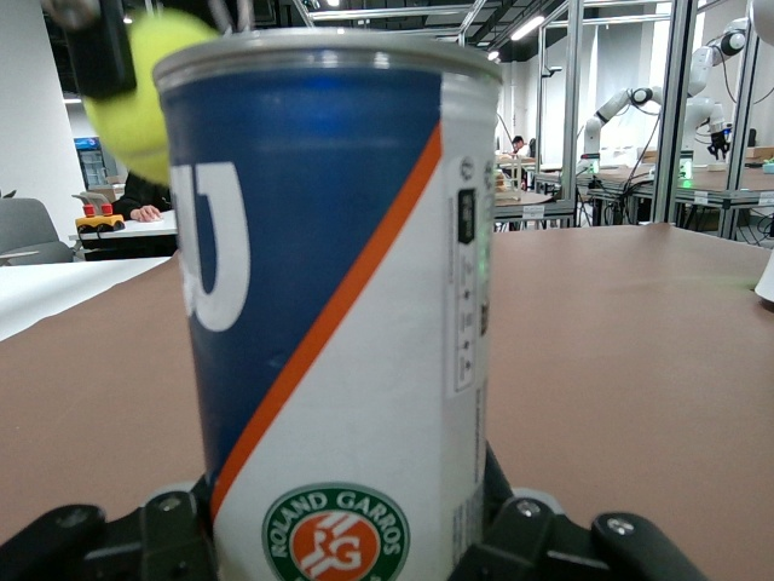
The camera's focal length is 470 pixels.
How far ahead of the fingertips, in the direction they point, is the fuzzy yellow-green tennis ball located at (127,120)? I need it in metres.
0.034 m
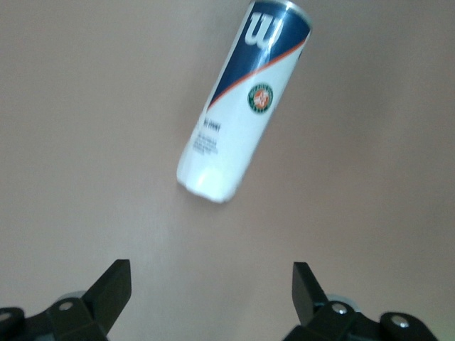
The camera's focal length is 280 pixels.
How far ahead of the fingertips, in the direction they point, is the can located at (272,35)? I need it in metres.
0.120 m
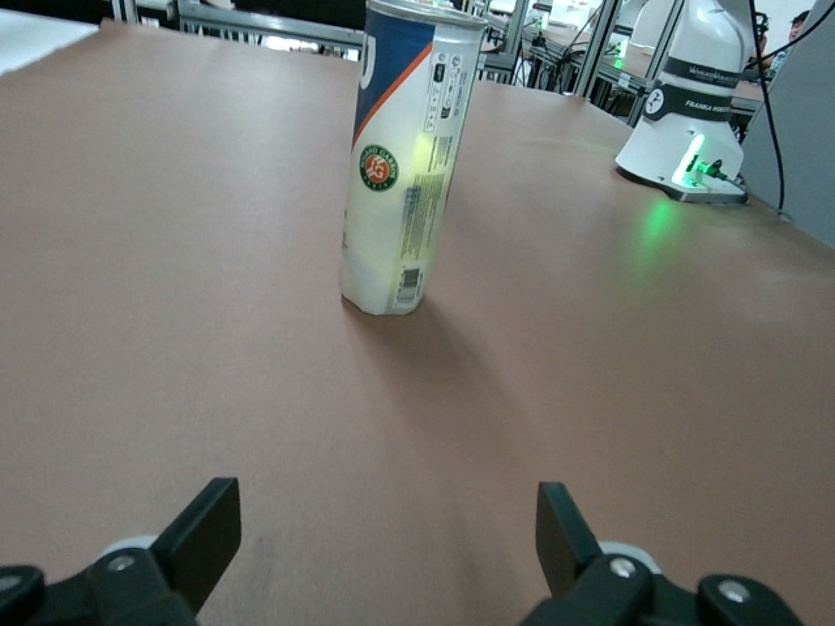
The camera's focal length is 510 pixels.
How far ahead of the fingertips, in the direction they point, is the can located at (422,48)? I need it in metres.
0.140 m
